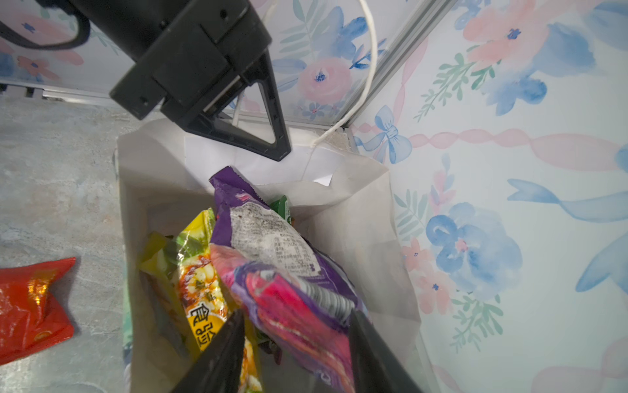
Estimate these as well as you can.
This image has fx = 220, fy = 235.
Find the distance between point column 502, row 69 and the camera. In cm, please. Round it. Looks like 35 cm.
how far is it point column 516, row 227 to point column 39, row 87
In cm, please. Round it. It's about 80 cm.
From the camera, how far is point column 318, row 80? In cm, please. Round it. 53 cm, roughly.
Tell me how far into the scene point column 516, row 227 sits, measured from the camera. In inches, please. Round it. It's roughly 13 in from the lens.
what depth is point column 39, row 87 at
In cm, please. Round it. About 37 cm.
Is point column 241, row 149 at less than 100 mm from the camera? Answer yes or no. No.
